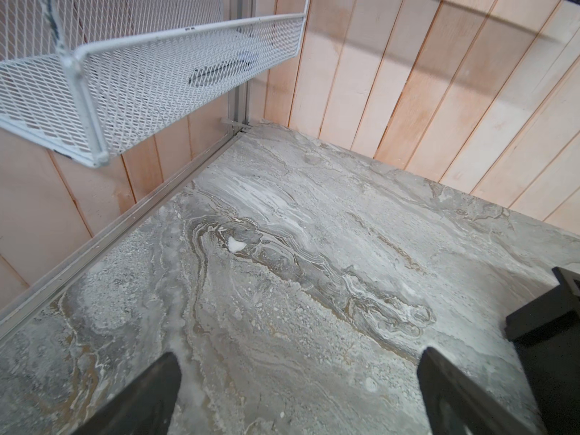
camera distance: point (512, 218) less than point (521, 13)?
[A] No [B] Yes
[A] No

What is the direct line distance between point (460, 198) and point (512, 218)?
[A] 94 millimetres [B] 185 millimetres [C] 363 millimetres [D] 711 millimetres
[A] 94 millimetres

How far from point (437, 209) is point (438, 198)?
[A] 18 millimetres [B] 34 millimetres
[B] 34 millimetres

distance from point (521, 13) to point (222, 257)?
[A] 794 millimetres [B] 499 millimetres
[B] 499 millimetres

